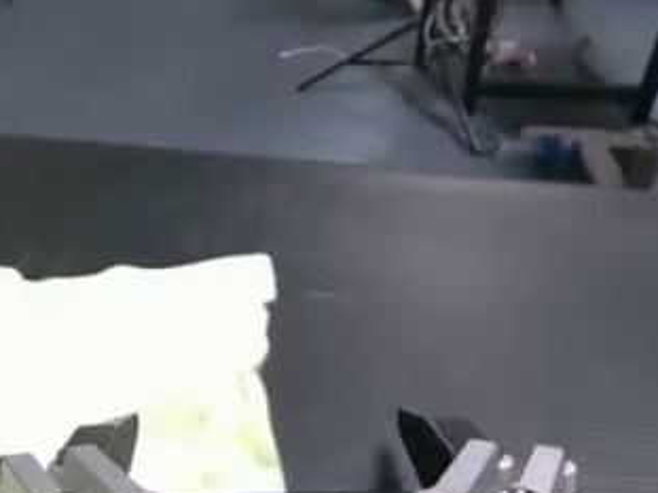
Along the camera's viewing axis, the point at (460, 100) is 2.178 meters out.
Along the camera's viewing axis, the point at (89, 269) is 0.290 meters out.
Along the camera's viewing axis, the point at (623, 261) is 0.315 meters out.
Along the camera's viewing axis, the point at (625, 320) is 0.286 meters out.
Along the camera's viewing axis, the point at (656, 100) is 2.231 meters out.
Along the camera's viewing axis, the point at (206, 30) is 2.665 meters out.
